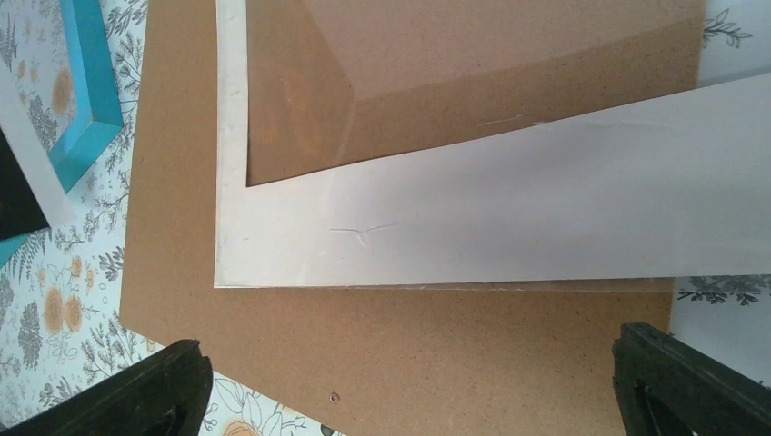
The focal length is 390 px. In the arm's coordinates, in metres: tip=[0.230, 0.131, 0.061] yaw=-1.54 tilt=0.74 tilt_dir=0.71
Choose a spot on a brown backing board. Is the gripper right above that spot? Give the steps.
Brown backing board: at (448, 362)
Where the gripper would land: (468, 330)
Offset right in the picture ≈ -0.007 m
Offset up in the picture ≈ -0.012 m
Picture right, in the arm's axes = (cos(yaw), sin(yaw)) = (cos(-1.54), sin(-1.54)) = (0.031, -1.000)
Picture up, in the arm's axes = (-sin(yaw), cos(yaw)) = (1.000, 0.031)
Move = offset right × picture right + offset up × picture up = -0.007 × (0.031, -1.000) + (-0.012) × (1.000, 0.031) = (-0.012, 0.007) m
New position = tip + move = (0.230, 0.131) + (-0.012, 0.007) = (0.218, 0.138) m
Length of the move = √((-0.012)² + 0.007²) = 0.014 m
Lined up (within 0.02 m)? 0.014 < 0.02, so yes
